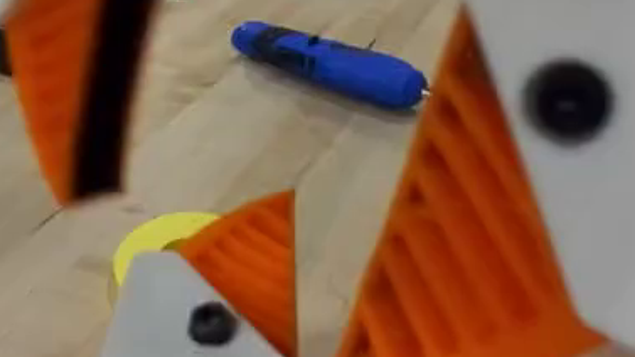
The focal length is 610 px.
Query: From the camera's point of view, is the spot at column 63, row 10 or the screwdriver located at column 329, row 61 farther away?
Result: the screwdriver located at column 329, row 61
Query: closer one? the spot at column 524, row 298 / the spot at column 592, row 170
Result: the spot at column 592, row 170
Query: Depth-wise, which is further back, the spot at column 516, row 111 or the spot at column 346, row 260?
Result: the spot at column 346, row 260
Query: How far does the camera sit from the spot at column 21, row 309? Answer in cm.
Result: 35.3 cm
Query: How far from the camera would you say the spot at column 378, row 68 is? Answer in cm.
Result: 55.6 cm
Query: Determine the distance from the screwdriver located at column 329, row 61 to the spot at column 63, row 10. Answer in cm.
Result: 41.7 cm
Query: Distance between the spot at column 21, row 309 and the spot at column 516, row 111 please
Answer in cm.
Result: 34.2 cm
